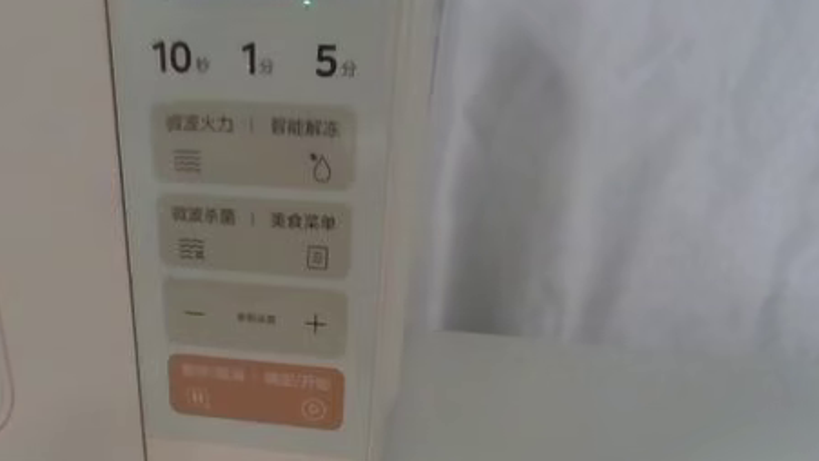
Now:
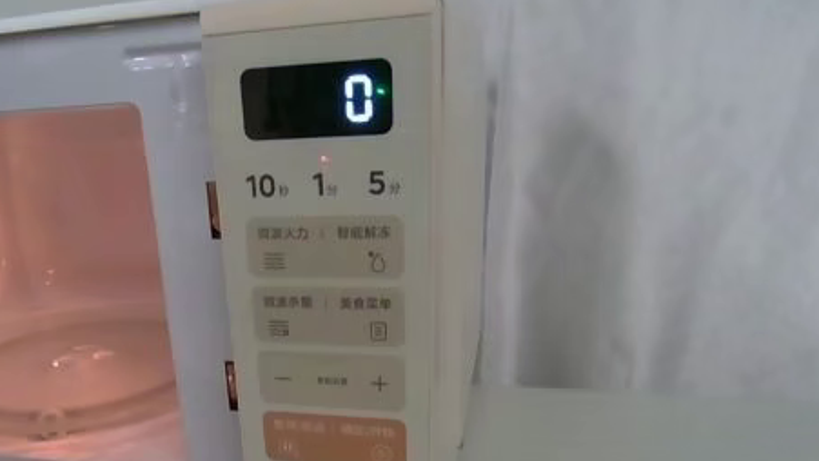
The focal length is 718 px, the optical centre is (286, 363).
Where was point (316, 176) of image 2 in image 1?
[247, 48]
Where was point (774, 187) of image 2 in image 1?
[722, 130]
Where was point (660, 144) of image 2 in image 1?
[611, 74]
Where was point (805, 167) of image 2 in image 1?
[755, 110]
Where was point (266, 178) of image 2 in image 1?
[179, 47]
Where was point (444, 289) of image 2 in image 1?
[399, 209]
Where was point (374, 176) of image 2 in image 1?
[323, 52]
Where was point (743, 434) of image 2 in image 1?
[679, 389]
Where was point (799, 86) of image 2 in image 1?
[759, 19]
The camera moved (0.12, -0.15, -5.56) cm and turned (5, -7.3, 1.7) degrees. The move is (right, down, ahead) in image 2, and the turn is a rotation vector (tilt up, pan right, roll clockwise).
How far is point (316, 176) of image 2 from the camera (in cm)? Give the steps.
In image 1: (247, 48)
Lens distortion: small
Corrected for the turn = (247, 48) rotated by (-5, 7.3, -1.7) degrees = (330, 120)
Parallax in y = 120 - 176 = -56 px
Pixels from centre = 120 - 363 = -243 px
Depth = (focal length · move down - pixels from centre · move ahead) / parallax = (718 · (-0.15) - (-243) · (-5.56)) / (-56) = (-107.7 - 1351.08) / (-56) = -1458.78 / (-56) = 26.0 cm
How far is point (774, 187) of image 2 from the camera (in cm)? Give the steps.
In image 1: (722, 130)
Lens distortion: small
Corrected for the turn = (722, 130) rotated by (-5, 7.3, -1.7) degrees = (837, 165)
Parallax in x = 837 - 774 = 63 px
Pixels from centre = 837 - 286 = 551 px
Depth = (focal length · move right - pixels from centre · move ahead) / parallax = (718 · 0.12 - 551 · (-5.56)) / 63 = (86.16 - (-3063.56)) / 63 = 3149.72 / 63 = 50.0 cm
